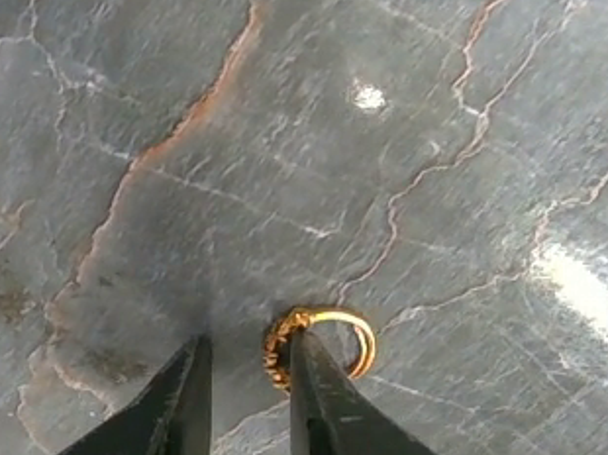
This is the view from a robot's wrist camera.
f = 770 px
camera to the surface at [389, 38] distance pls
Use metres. 0.120
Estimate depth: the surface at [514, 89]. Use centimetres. 12.7
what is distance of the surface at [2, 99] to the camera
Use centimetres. 11.9
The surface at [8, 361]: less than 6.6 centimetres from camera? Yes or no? No.
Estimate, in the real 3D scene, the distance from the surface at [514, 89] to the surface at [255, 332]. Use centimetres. 6.4
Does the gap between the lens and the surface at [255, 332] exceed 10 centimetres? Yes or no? Yes.
